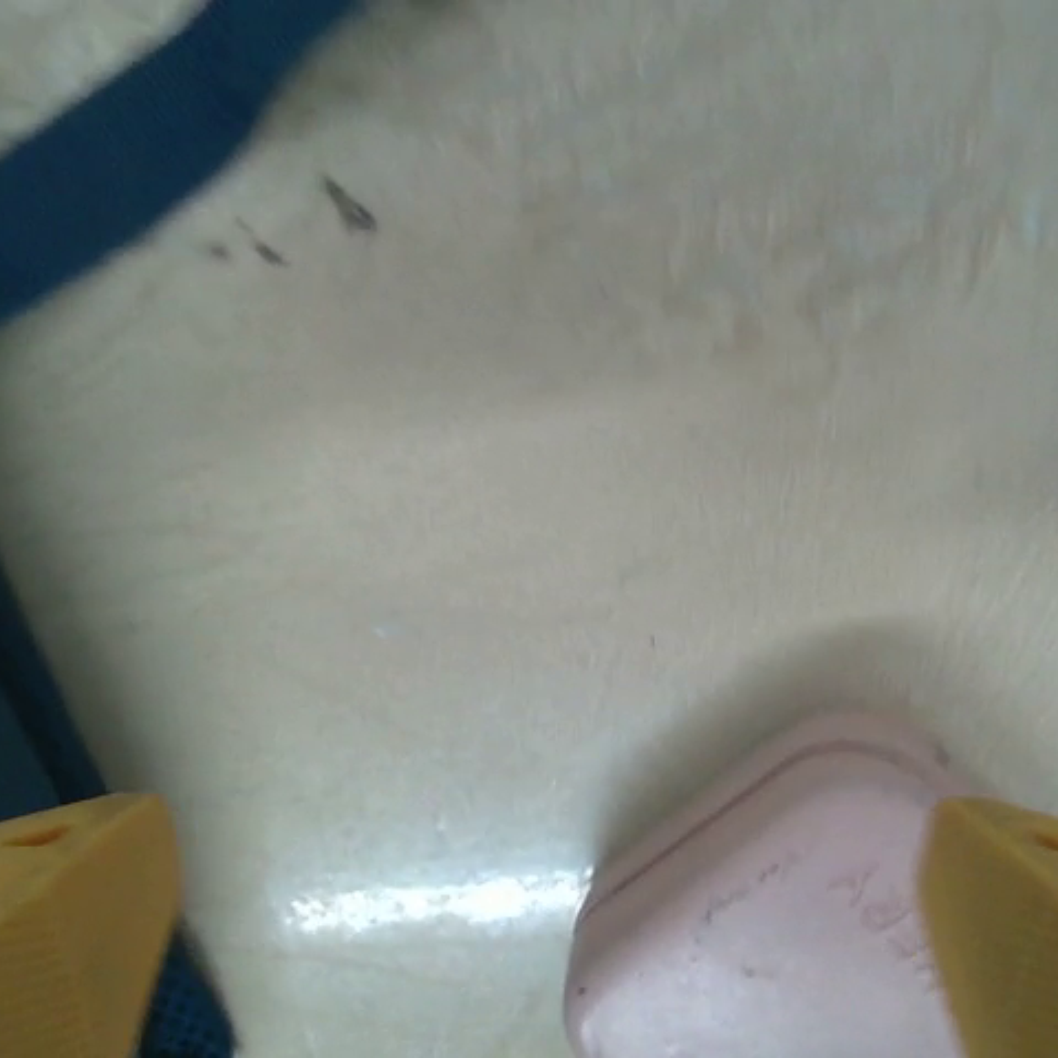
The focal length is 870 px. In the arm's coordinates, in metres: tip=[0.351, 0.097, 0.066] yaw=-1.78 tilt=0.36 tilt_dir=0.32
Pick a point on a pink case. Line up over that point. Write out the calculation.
Pink case: pixel (768, 937)
Where the gripper would land: (611, 676)
Gap right in the picture ≈ 0.025 m
Gap up in the picture ≈ -0.028 m
Picture right, in the arm's axes = (cos(yaw), sin(yaw)) = (cos(-1.78), sin(-1.78)) = (-0.208, -0.978)
Picture up, in the arm's axes = (-sin(yaw), cos(yaw)) = (0.978, -0.208)
Move = gap right · picture right + gap up · picture up = 0.025 · (-0.208, -0.978) + (-0.028) · (0.978, -0.208) = (-0.033, -0.019) m
Goal = tip + move = (0.351, 0.097) + (-0.033, -0.019) = (0.318, 0.078) m
Length of the move = √((-0.033)² + (-0.019)²) = 0.038 m
Lined up before moving (within 0.02 m)? 0.038 ≥ 0.02, so no
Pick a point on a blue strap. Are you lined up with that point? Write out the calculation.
Blue strap: pixel (62, 177)
Where the gripper would land: (611, 676)
Gap right in the picture ≈ -0.096 m
Gap up in the picture ≈ 0.084 m
Picture right, in the arm's axes = (cos(yaw), sin(yaw)) = (cos(-1.78), sin(-1.78)) = (-0.208, -0.978)
Picture up, in the arm's axes = (-sin(yaw), cos(yaw)) = (0.978, -0.208)
Move = gap right · picture right + gap up · picture up = -0.096 · (-0.208, -0.978) + 0.084 · (0.978, -0.208) = (0.102, 0.076) m
Goal = tip + move = (0.351, 0.097) + (0.102, 0.076) = (0.453, 0.173) m
Length of the move = √(0.102² + 0.076²) = 0.127 m
Lined up (within 0.02 m)? 0.127 ≥ 0.02, so no
